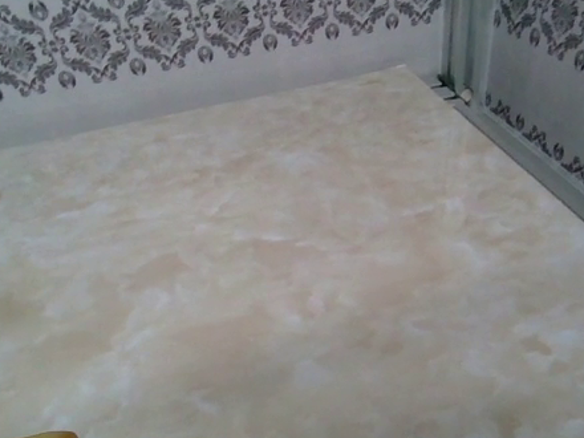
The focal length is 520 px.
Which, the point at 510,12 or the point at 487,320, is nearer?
the point at 487,320

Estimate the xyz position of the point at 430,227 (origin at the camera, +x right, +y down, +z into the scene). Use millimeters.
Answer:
(86, 5, 318)

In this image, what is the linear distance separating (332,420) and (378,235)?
130mm

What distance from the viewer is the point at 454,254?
0.295 metres

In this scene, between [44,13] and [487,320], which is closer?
[487,320]

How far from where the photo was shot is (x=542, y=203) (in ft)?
1.054

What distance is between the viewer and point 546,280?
0.880 feet

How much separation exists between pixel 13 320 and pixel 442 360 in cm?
23.5

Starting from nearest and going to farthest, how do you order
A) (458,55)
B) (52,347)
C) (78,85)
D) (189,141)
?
(52,347) → (189,141) → (78,85) → (458,55)

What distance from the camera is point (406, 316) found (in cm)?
26.2

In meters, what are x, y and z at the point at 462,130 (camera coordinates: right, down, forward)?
(0.135, -0.070, 0.409)

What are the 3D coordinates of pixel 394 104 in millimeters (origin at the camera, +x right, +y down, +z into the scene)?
(91, -100, 460)

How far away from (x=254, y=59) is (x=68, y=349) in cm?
32.2

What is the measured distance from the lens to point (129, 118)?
1.655 feet

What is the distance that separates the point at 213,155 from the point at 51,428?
24.0cm

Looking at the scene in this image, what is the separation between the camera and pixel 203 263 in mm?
319

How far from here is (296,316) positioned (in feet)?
0.897

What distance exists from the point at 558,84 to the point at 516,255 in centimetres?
20.4

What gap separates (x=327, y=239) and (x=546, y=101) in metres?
0.253

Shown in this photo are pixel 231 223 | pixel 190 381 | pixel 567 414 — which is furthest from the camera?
pixel 231 223

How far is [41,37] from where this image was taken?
0.458 m

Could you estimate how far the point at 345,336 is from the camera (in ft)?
0.845

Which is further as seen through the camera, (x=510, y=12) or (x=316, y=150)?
(x=510, y=12)
